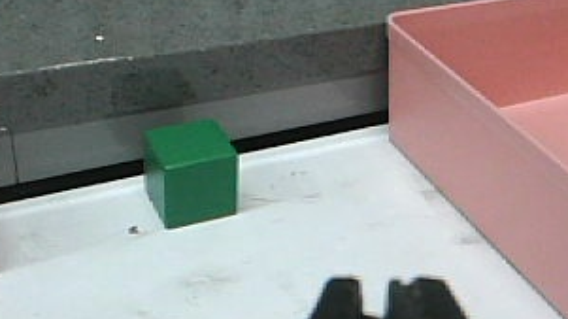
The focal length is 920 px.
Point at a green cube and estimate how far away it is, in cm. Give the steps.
Position in the image: (191, 161)
Endpoints: (183, 125), (200, 220)
Apparent size = √((200 - 183)² + (220 - 125)²) = 97 px
Physical size ≈ 6.3 cm
Distance = focal length · physical size / apparent size = 920 · 6.3 / 97 = 59.8 cm
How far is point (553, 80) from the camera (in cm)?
78.3
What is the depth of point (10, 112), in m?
0.57
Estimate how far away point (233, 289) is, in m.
0.56
